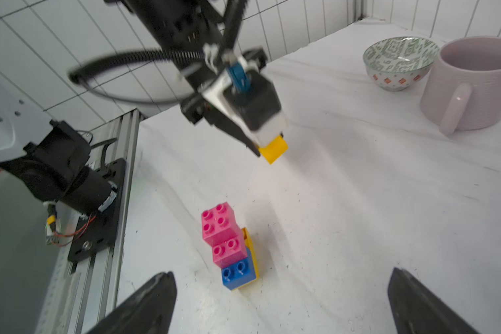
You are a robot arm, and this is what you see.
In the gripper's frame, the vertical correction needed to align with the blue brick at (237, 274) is 124 mm down.
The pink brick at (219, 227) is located 155 mm from the end effector's fingertips.
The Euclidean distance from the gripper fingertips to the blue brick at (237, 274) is 165 mm.
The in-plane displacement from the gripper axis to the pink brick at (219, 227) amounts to 65 mm left and 79 mm down.
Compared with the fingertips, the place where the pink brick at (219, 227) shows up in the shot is higher.
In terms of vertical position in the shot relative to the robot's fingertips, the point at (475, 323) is further down.
